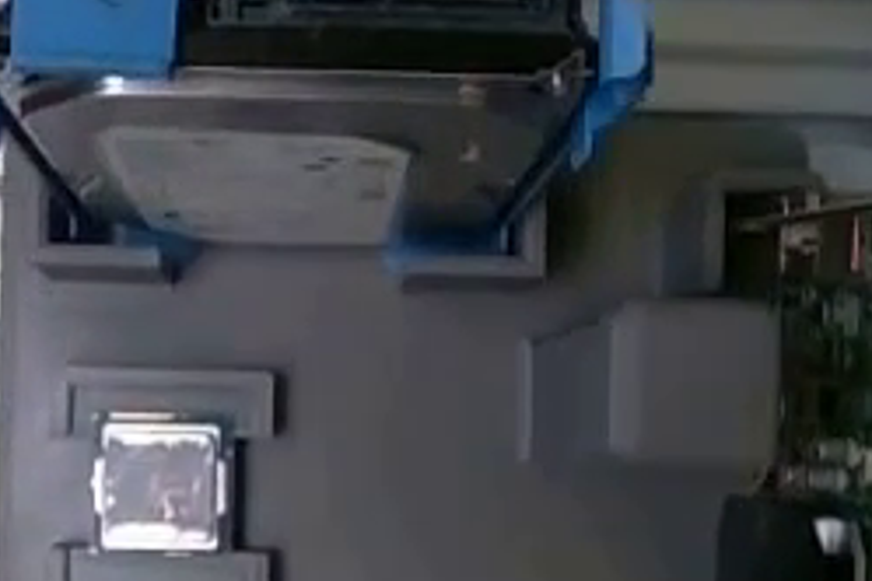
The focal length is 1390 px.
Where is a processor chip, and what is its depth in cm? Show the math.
Pixel: (162, 470)
Edges: (92, 484), (225, 484)
Size in the image = 225 − 92 = 133 px
Real size ≈ 3.4 cm
Depth = focal length × real size / size in the image = 1390 × 3.4 / 133 = 35.5 cm
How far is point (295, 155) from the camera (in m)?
0.266
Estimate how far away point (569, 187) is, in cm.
37.1
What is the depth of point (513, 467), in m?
0.369
